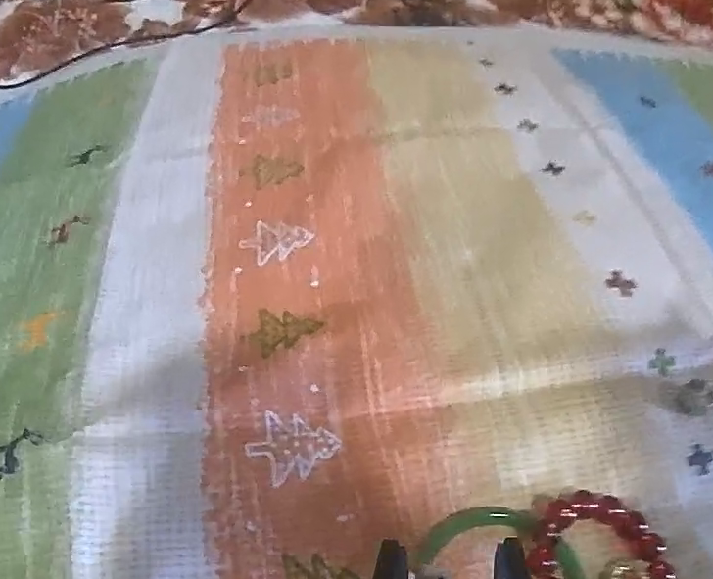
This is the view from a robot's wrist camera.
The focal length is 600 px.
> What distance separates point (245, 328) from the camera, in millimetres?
About 309 mm
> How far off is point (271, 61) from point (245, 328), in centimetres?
About 30.5 cm
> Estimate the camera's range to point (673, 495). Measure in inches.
About 9.4 in
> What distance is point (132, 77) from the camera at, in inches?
About 19.9 in
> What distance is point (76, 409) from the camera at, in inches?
About 10.8 in
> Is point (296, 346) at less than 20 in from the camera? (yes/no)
Yes
